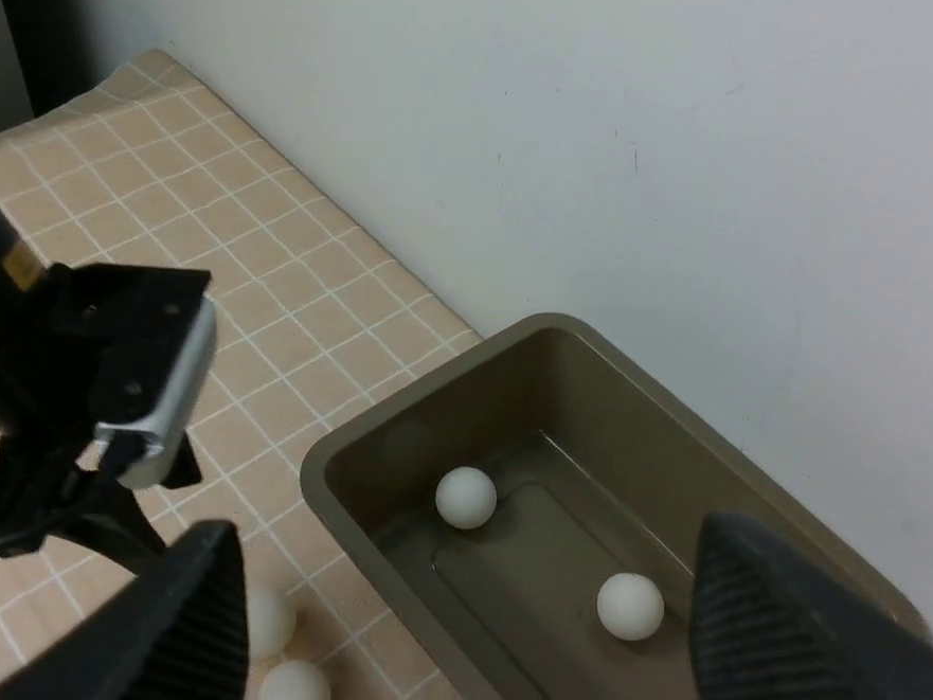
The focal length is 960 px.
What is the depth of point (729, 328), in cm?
55.2
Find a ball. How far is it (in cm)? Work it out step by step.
Position in the image: (629, 603)
Endpoints: (597, 606), (664, 606)
Span in pixels = 664 - 597 = 67 px
True span ≈ 4.0 cm
Distance = focal length × true span / span in pixels = 960 × 4.0 / 67 = 57.3 cm
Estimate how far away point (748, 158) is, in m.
0.48
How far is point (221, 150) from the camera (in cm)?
87.2
